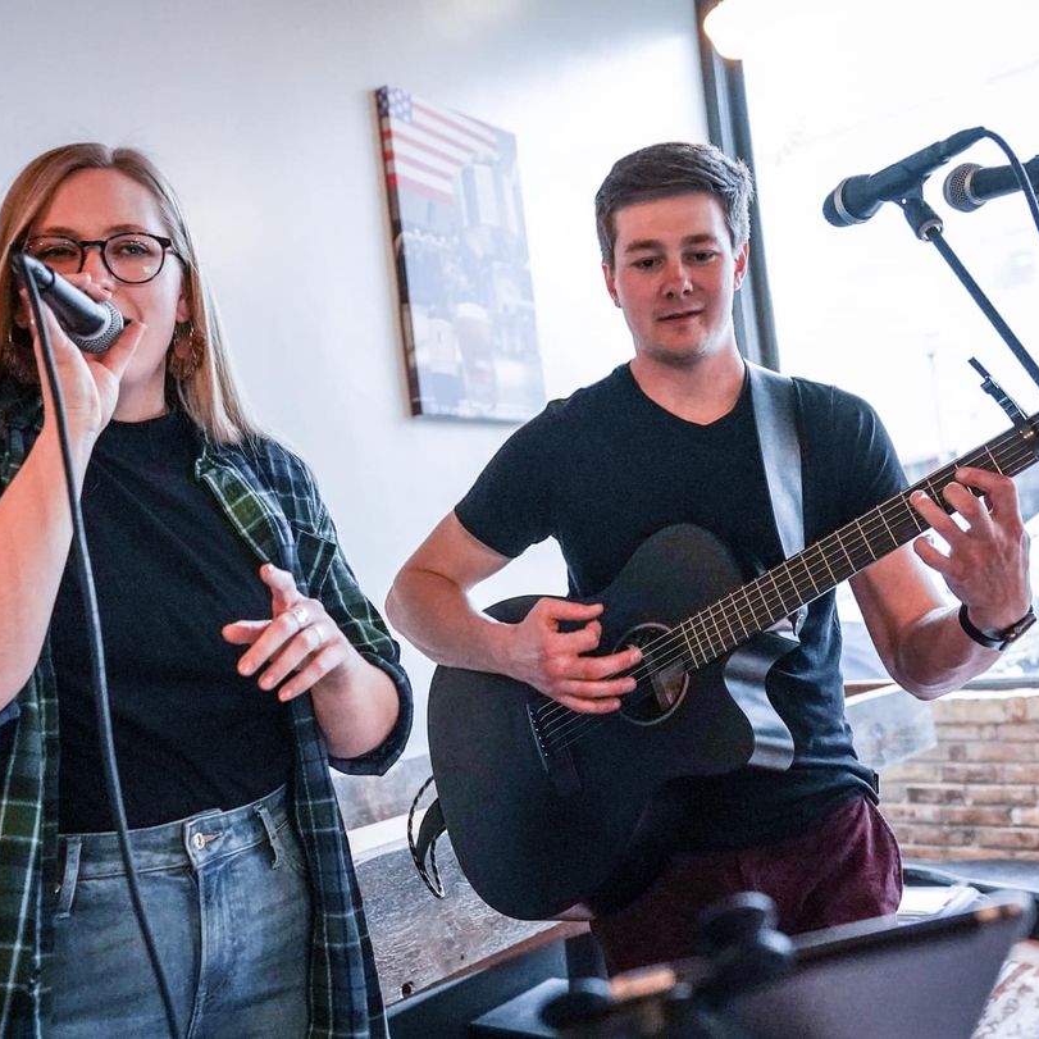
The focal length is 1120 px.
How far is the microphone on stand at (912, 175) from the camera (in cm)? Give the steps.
Opposite edges: (822, 206), (988, 135)
Real size ≈ 20.2 cm
Size in pixels = sqrt((988 - 822)^2 + (206 - 135)^2) = 181 px
Distance from the camera = focal length * real size / size in pixels = 1120 * 20.2 / 181 = 125.0 cm
